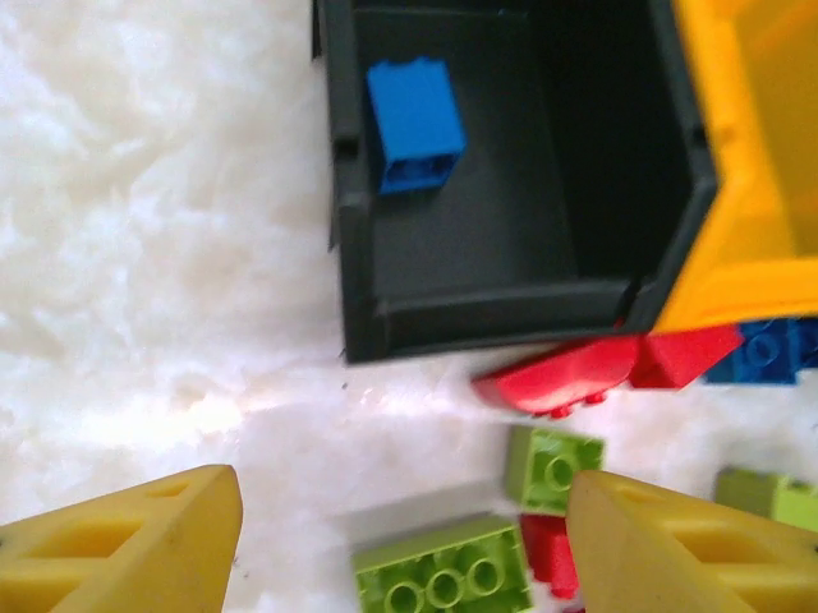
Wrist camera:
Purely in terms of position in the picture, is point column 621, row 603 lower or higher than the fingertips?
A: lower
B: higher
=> A
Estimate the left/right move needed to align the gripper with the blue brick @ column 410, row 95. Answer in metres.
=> Right by 0.002 m
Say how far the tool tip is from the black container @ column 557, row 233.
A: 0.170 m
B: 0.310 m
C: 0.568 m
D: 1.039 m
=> A
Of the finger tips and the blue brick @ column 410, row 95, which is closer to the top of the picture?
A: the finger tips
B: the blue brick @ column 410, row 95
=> B
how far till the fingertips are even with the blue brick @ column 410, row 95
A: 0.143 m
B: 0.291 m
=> A
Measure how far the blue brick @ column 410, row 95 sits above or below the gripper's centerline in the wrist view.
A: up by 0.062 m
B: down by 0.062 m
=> A
